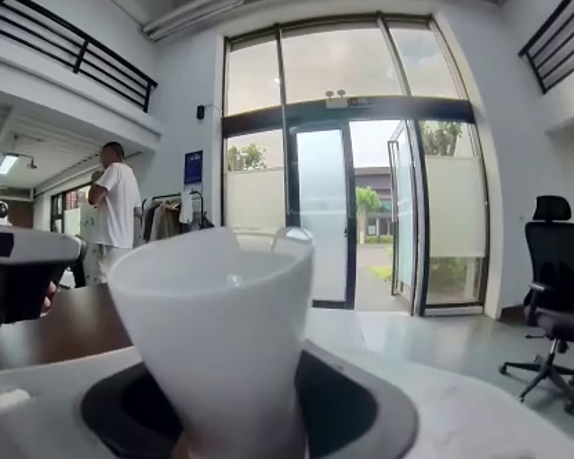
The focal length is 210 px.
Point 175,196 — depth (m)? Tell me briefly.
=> Roughly 2.38m.
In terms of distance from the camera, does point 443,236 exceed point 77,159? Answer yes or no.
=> no
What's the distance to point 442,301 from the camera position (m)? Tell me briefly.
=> I'd say 2.27m.
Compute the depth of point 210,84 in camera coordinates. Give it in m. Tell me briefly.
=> Its depth is about 2.49m.
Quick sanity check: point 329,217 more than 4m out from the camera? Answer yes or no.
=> no
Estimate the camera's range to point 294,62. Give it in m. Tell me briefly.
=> Roughly 2.58m from the viewpoint.
